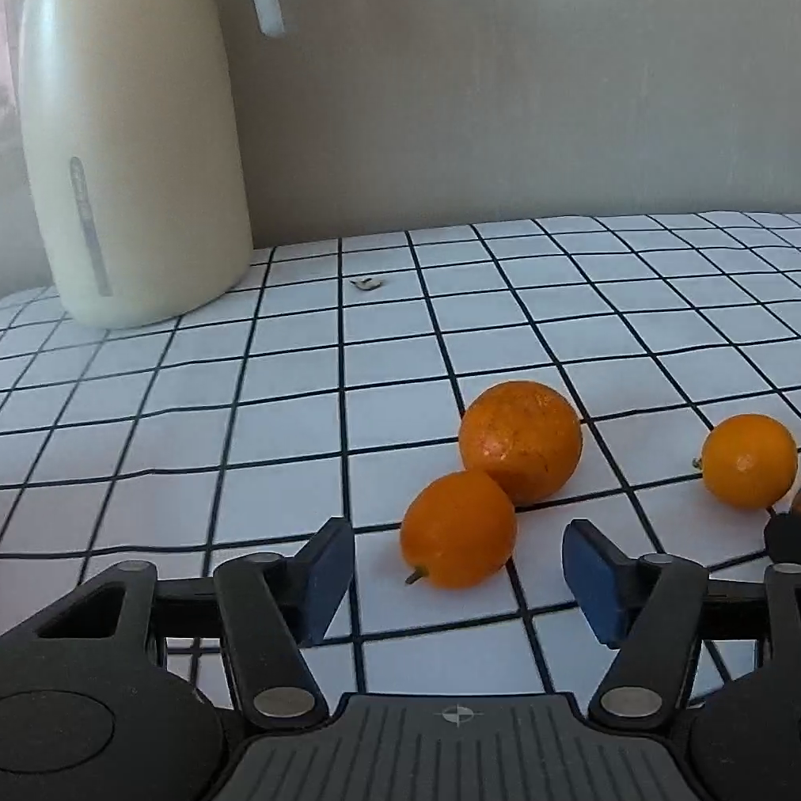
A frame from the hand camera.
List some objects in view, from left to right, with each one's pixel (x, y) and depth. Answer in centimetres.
- orange citrus fruit: [460, 530], 15.5 cm
- orange citrus fruit: [525, 435], 17.7 cm
- orange citrus fruit: [747, 461], 17.2 cm

